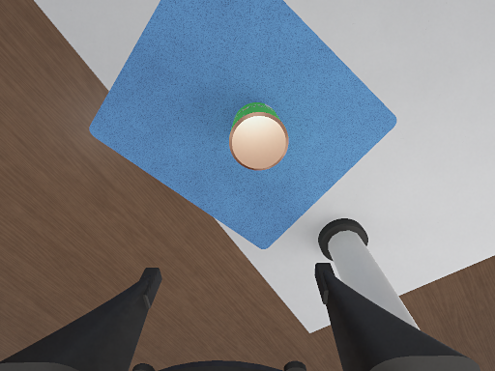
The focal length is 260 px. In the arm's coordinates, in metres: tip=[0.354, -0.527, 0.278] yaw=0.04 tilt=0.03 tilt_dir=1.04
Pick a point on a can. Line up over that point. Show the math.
Can: pixel (258, 137)
Spot straight below the gripper: (243, 143)
Offset right in the picture ≈ 0.019 m
Offset up in the picture ≈ 0.007 m
Picture right, in the arm's axes = (cos(yaw), sin(yaw)) = (cos(0.04), sin(0.04)) = (0.999, 0.040)
Picture up, in the arm's axes = (-sin(yaw), cos(yaw)) = (-0.040, 0.999)
Move = offset right × picture right + offset up × picture up = 0.019 × (0.999, 0.040) + 0.007 × (-0.040, 0.999) = (0.019, 0.008) m
New position = tip + move = (0.354, -0.527) + (0.019, 0.008) = (0.373, -0.519) m
Length of the move = √(0.019² + 0.008²) = 0.021 m
Lined up to begin with (within 0.02 m)? 0.021 ≥ 0.02, so no
